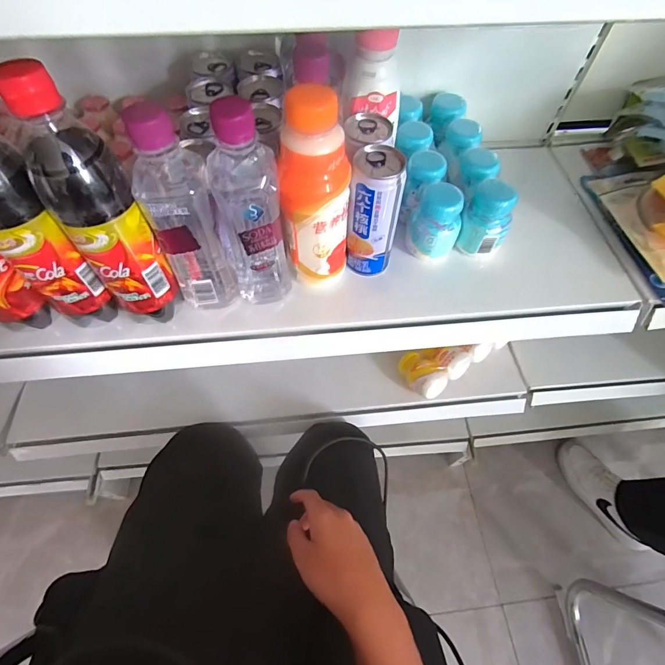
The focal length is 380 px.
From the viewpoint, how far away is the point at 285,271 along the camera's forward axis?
39.6 centimetres

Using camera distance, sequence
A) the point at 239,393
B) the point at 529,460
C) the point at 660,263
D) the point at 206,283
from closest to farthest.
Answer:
1. the point at 206,283
2. the point at 660,263
3. the point at 239,393
4. the point at 529,460

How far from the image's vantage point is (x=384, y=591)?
0.343 metres

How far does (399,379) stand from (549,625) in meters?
0.728

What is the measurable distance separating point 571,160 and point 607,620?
101.6 centimetres

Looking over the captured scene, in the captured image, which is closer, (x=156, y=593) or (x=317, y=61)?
(x=317, y=61)

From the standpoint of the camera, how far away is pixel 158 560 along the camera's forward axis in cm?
49.0

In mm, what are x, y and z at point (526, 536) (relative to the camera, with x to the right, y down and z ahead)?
(487, 511, 958)

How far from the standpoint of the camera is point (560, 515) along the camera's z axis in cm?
97.3

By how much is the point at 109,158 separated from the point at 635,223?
54.1 cm

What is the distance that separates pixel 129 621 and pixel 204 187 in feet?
1.650

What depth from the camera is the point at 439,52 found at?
0.486 m

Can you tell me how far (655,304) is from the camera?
0.430m

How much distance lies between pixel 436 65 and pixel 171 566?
2.400 ft

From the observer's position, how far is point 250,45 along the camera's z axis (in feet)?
1.398

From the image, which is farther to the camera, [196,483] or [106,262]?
[196,483]

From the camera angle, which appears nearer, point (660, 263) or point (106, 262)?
point (106, 262)

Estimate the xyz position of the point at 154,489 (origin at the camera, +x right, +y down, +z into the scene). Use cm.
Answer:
(-24.5, 21.6, 52.6)

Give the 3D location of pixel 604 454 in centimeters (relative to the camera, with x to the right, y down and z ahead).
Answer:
(82.1, 36.7, 115.2)

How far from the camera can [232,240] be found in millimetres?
356

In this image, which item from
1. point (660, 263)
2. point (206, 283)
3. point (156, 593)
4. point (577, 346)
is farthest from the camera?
point (577, 346)

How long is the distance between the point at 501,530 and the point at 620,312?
2.448ft

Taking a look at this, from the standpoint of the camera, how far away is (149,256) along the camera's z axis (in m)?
0.336
